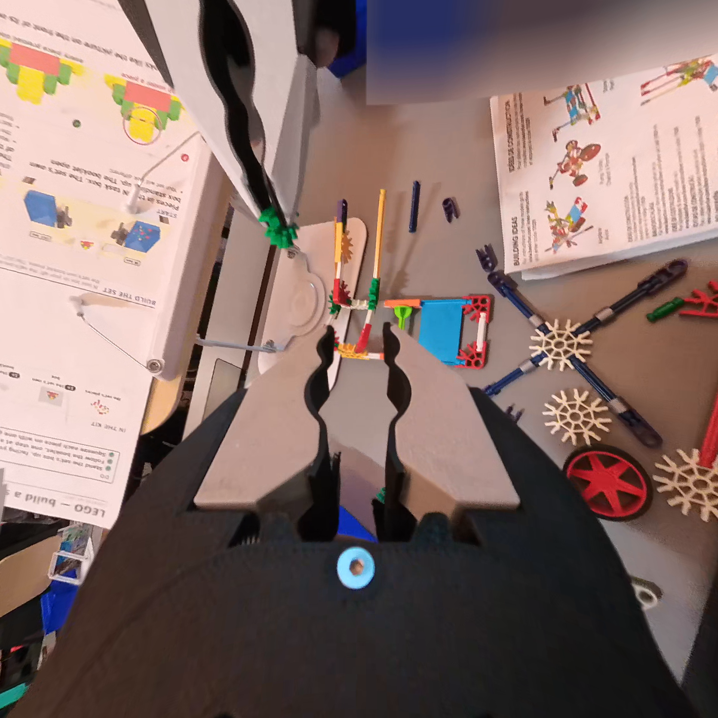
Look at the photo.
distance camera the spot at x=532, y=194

Looking through the camera, the spot at x=532, y=194 is about 230 mm away.

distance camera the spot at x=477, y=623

Looking through the camera, the spot at x=477, y=623 is about 43 mm away.

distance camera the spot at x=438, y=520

Looking through the camera, the spot at x=438, y=520 is about 59 mm away.

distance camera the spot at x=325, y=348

Looking through the camera, the spot at x=325, y=348 is about 119 mm away.

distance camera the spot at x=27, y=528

Looking through the camera, the spot at x=27, y=528 is about 1531 mm away.

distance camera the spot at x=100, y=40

Looking through the camera, the spot at x=100, y=40 is about 241 mm away.

